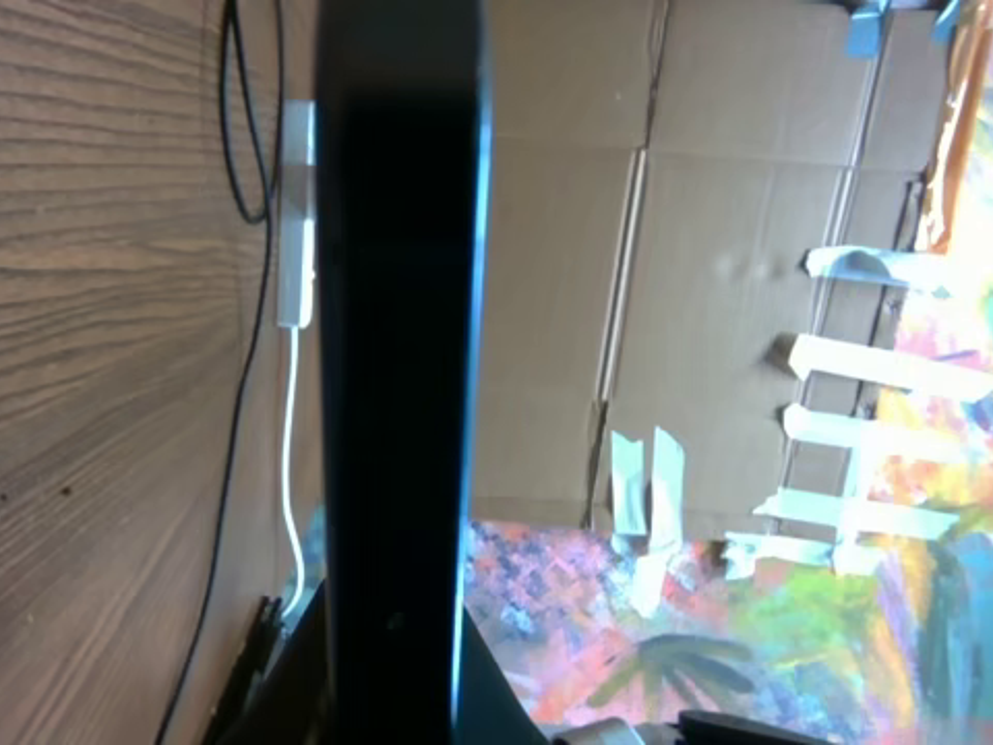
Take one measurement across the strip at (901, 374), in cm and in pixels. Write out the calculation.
Physical span ≈ 33.5 cm
Endpoints: (789, 353), (990, 392)
Span in pixels = √((990 - 789)² + (392 - 353)²) = 205 px
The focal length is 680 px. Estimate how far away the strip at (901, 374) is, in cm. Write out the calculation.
Distance = focal length × physical span / span in pixels = 680 × 33.5 / 205 = 111.1 cm
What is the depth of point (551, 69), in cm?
96.5
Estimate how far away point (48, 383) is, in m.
0.24
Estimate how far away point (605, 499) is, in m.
1.11
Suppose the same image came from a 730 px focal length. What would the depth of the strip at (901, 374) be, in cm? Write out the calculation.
Distance = focal length × physical span / span in pixels = 730 × 33.5 / 205 = 119.3 cm
